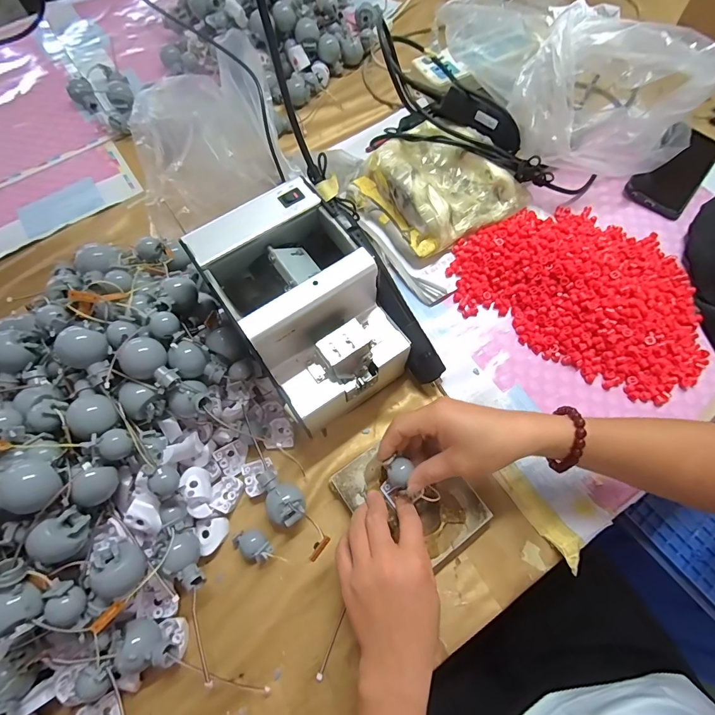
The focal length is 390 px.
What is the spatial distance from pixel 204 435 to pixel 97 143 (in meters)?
0.559

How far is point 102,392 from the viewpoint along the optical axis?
33.9cm

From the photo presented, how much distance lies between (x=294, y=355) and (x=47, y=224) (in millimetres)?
481

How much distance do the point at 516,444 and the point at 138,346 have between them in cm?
32.7

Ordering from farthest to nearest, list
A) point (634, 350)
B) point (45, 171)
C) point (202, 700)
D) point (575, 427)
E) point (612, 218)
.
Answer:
point (45, 171) → point (612, 218) → point (634, 350) → point (202, 700) → point (575, 427)

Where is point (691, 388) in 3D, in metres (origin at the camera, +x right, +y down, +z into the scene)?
(0.367, 0.034, 0.431)

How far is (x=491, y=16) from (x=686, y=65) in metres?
0.248

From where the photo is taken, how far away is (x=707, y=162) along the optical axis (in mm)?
595

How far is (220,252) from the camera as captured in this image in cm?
33.5

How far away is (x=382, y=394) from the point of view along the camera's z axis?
43.1cm

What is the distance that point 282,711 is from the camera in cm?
33.2

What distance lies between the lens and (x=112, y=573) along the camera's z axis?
29.6cm

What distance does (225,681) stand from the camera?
330 millimetres

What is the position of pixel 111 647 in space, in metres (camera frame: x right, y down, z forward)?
(-0.197, 0.232, 0.314)

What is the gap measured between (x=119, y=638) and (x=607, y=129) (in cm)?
79.9

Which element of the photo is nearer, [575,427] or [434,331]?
[575,427]

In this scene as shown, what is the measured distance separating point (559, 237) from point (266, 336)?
15.40 inches

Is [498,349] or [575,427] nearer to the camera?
[575,427]

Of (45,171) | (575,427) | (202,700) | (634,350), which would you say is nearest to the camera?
(575,427)

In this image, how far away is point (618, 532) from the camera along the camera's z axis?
0.775 metres

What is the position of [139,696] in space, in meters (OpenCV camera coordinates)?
(-0.186, 0.290, 0.335)

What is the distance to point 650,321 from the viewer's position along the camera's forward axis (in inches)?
17.47
